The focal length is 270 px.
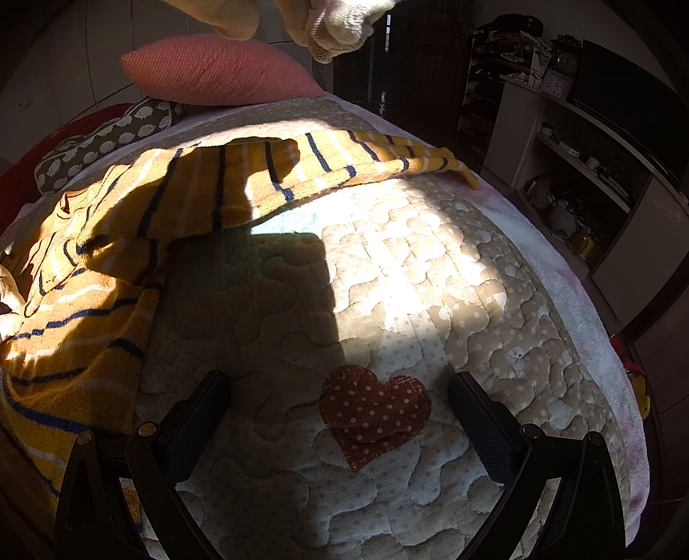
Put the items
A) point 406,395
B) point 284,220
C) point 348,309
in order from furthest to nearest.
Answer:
point 284,220 > point 348,309 > point 406,395

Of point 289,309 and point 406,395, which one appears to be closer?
point 406,395

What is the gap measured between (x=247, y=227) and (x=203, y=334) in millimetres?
75

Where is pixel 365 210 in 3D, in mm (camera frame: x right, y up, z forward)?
(16, 56, 166)

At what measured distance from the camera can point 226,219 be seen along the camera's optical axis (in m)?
0.148

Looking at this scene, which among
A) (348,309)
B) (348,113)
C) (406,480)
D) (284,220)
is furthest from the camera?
(348,113)

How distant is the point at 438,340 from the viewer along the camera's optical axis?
0.114 metres

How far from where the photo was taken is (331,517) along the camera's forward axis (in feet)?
0.231

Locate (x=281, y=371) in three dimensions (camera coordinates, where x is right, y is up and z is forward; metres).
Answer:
(-0.025, -0.032, 0.106)

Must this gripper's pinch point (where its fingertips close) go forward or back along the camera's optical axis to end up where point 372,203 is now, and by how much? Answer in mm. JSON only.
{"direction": "forward", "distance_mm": 41}

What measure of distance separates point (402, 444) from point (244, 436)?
0.062 metres

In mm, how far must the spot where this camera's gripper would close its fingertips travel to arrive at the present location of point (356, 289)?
40

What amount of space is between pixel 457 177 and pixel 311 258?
0.190m

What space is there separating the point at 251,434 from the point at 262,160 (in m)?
0.192

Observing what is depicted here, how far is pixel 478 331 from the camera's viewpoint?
0.116 m

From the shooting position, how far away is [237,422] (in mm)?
93

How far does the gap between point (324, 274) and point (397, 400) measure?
72 mm

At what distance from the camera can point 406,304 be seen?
0.409 ft

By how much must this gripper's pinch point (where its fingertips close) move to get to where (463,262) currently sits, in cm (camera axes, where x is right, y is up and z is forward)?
(7.0, 5.6, 1.2)

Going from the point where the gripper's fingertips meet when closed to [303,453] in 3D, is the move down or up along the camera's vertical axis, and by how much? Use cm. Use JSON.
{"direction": "down", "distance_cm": 2.3}

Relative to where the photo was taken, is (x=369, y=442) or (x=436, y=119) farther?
(x=436, y=119)

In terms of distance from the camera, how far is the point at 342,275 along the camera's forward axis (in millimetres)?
135

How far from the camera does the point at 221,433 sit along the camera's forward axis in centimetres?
8.9

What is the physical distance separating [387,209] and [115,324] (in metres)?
0.180

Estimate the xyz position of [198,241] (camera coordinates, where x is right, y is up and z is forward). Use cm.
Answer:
(-9.2, 3.6, 15.2)

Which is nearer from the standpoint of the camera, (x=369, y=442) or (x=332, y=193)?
(x=369, y=442)

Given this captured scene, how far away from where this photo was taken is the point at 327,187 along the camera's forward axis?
172 millimetres
